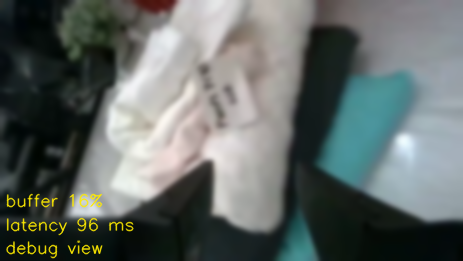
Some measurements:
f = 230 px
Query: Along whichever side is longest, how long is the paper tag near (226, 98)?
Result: About 5.7 cm.
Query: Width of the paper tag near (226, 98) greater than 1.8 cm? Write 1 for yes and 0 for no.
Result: 1
